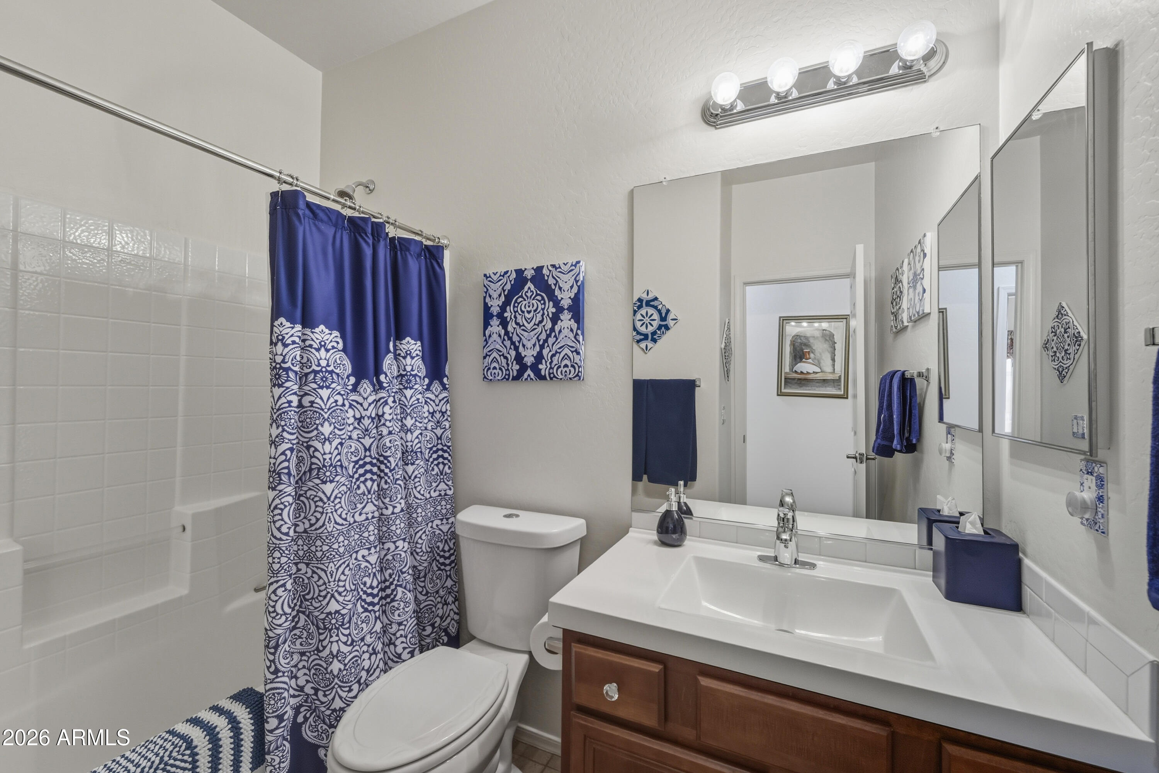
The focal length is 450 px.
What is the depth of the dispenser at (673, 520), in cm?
138.9
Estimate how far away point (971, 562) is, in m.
0.991
